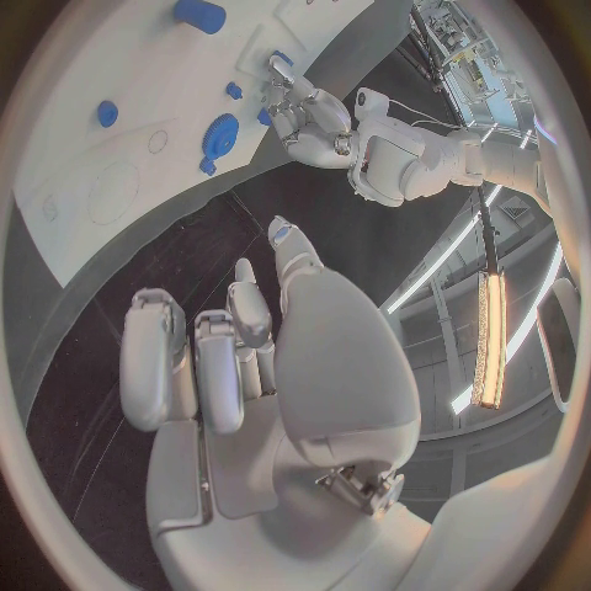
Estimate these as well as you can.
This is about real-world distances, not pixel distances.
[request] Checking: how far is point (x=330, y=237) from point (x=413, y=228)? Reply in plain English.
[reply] About 64.9 centimetres.
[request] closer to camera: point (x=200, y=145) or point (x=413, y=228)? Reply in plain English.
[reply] Point (x=200, y=145) is closer to the camera.
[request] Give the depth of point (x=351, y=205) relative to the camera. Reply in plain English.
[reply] I'd estimate 94.4 centimetres.
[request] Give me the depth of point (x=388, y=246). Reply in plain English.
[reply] Depth: 104.7 centimetres.
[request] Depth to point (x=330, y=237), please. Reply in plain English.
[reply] Approximately 103.0 centimetres.
